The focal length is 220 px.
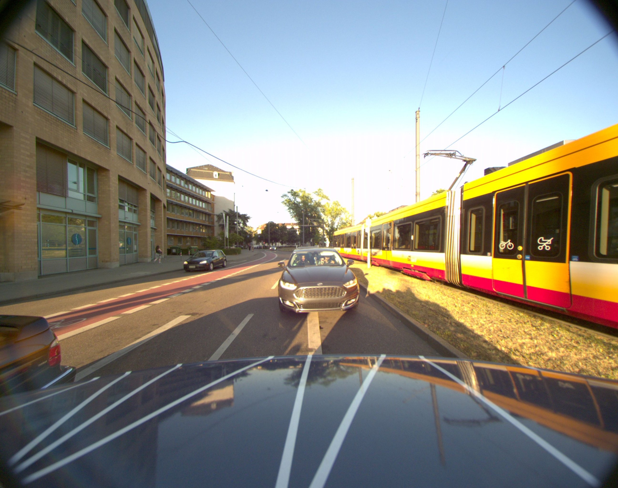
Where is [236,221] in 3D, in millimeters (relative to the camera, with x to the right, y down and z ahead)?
(-18973, -6439, 55757)

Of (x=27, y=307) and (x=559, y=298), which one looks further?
(x=27, y=307)

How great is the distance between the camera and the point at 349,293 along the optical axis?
178 inches

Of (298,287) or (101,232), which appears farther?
(101,232)

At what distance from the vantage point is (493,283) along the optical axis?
5.15 metres

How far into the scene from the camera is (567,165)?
372 cm

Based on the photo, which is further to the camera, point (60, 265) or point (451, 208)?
point (60, 265)

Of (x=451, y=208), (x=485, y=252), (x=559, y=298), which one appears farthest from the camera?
(x=451, y=208)

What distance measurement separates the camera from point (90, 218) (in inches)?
558

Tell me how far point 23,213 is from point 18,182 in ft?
4.51

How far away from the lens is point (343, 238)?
23.7m

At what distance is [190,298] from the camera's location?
24.1ft

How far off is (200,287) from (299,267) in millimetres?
5122

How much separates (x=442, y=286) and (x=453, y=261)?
2.45m

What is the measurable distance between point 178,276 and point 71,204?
24.2ft

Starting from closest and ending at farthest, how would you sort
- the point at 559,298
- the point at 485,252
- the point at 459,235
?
the point at 559,298 < the point at 485,252 < the point at 459,235

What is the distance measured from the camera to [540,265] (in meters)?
4.10

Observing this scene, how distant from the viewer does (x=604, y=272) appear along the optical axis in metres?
3.20

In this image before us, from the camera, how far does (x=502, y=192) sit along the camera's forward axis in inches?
194

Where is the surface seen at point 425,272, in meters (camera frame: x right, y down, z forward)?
(4.35, 1.00, 8.20)

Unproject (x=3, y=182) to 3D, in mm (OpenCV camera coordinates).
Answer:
(-13218, -2762, 9366)

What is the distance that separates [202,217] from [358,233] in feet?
154

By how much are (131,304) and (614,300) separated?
1060 cm
